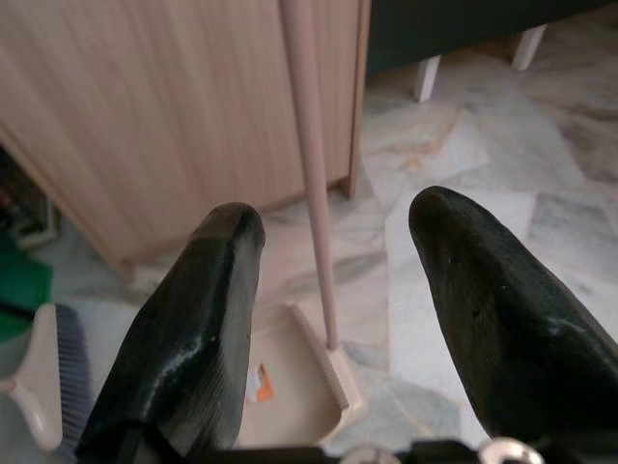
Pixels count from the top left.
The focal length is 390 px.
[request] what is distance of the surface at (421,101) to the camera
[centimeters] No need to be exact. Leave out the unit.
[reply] 119
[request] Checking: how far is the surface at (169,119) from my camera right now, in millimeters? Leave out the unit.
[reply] 609
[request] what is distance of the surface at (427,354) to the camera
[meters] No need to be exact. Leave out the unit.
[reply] 0.74
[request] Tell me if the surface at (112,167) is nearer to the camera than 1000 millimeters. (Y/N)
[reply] Y
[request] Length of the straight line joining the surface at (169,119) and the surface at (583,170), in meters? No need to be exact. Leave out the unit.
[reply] 1.02
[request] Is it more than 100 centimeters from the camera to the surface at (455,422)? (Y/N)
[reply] N
